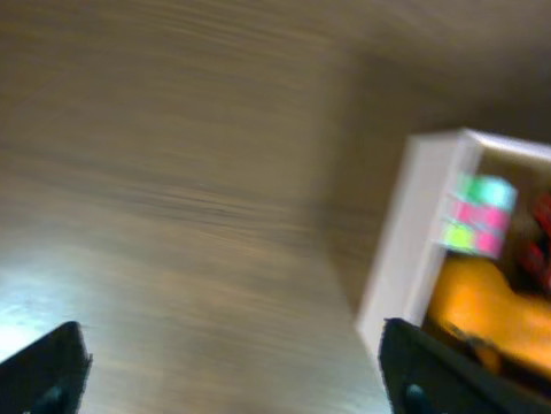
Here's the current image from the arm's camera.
Seen from the wrist camera, the yellow toy animal @ (528, 331) is offset from the fingertips by 22.0 centimetres to the right.
Projected onto the approach axis, the distance from the fingertips to the yellow toy animal @ (528, 331) comes to 14.0 centimetres.
